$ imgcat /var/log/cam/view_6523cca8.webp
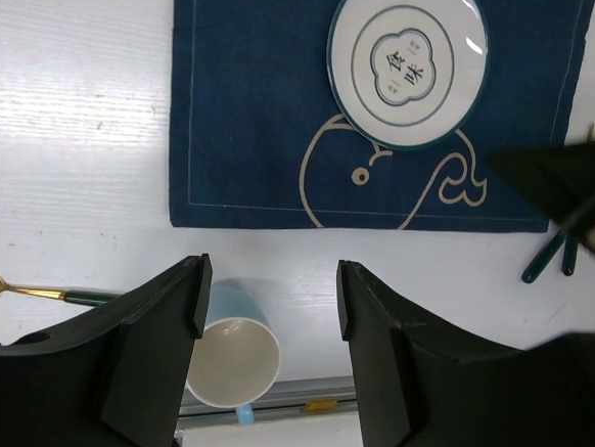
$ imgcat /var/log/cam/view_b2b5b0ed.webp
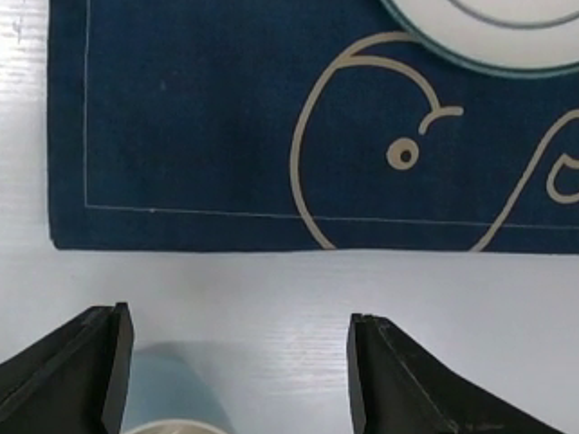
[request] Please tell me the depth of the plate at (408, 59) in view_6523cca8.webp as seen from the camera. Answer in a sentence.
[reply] The range from the camera to the plate at (408, 59) in view_6523cca8.webp is 41.3 centimetres.
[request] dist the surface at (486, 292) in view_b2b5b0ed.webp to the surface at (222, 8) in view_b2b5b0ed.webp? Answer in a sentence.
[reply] The distance of the surface at (486, 292) in view_b2b5b0ed.webp from the surface at (222, 8) in view_b2b5b0ed.webp is about 23.7 centimetres.
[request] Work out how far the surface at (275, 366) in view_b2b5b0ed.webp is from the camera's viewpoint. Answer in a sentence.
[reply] The range from the camera to the surface at (275, 366) in view_b2b5b0ed.webp is 41.9 centimetres.
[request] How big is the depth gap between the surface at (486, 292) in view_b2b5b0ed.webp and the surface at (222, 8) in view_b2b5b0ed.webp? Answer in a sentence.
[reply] The front-to-back separation from the surface at (222, 8) in view_b2b5b0ed.webp back to the surface at (486, 292) in view_b2b5b0ed.webp is 8.4 centimetres.
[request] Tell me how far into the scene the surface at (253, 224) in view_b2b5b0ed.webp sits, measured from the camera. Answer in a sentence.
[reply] Seen from the camera, the surface at (253, 224) in view_b2b5b0ed.webp lies at a depth of 39.5 centimetres.
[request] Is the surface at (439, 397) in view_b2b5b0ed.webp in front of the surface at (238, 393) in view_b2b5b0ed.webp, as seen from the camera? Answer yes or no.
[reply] yes
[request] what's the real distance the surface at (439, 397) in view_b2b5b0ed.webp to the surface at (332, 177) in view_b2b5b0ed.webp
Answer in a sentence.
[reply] The Euclidean distance from the surface at (439, 397) in view_b2b5b0ed.webp to the surface at (332, 177) in view_b2b5b0ed.webp measures 31.0 centimetres.
